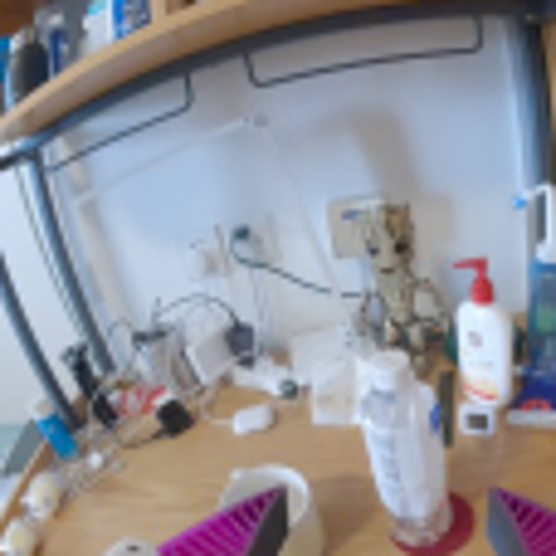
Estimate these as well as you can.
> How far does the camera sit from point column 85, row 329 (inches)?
The camera is separated from point column 85, row 329 by 31.0in.
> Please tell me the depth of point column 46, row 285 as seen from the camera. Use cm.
The estimated depth of point column 46, row 285 from the camera is 83.1cm.
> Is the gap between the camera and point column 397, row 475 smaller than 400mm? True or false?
true
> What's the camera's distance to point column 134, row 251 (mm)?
The depth of point column 134, row 251 is 747mm.
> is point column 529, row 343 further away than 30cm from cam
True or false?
true
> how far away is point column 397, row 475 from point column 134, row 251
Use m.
Measured point to point, point column 134, row 251 and point column 397, row 475 are 0.614m apart.
